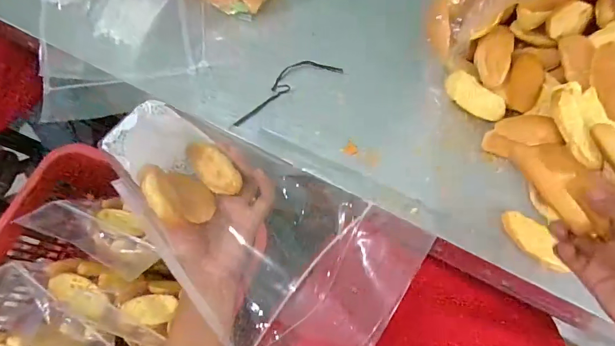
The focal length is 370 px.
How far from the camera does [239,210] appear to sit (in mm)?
397

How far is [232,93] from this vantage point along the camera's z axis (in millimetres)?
522

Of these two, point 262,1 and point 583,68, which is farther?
point 262,1

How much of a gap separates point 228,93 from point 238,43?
3.91 inches

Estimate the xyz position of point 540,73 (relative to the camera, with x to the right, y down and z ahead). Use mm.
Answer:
(288, -123, 460)

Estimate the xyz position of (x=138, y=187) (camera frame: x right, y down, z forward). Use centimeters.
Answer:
(-16.5, 1.4, 36.2)

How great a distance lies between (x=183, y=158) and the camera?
433 millimetres

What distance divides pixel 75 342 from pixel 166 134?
0.320 meters

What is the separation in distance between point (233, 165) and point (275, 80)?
0.612 feet

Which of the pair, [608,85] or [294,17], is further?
[294,17]

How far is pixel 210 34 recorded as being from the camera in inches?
22.65

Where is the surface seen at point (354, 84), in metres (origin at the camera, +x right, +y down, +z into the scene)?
(0.066, -0.124, 0.519)

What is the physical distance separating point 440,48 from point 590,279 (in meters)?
0.308

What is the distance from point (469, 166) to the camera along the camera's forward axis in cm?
45.6

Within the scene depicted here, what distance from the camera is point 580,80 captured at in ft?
1.427

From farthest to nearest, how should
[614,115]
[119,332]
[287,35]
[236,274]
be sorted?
1. [287,35]
2. [119,332]
3. [614,115]
4. [236,274]

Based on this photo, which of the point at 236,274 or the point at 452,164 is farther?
the point at 452,164

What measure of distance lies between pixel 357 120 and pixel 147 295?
37.7cm

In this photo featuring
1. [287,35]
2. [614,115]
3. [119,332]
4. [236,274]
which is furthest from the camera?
[287,35]

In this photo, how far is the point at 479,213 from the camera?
1.450ft

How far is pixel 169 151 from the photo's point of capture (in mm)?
408

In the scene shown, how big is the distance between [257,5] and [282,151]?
0.846 ft

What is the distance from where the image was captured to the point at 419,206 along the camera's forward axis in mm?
431
